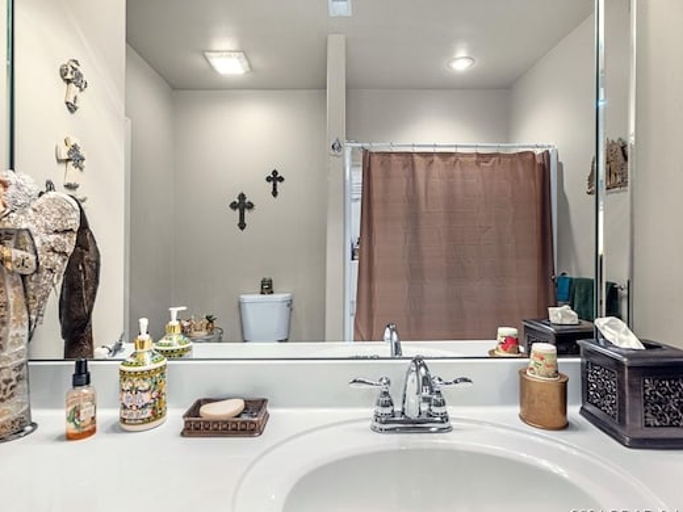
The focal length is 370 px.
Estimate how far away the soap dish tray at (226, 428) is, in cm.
73.3
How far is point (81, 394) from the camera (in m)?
0.724
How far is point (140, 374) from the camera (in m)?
0.747
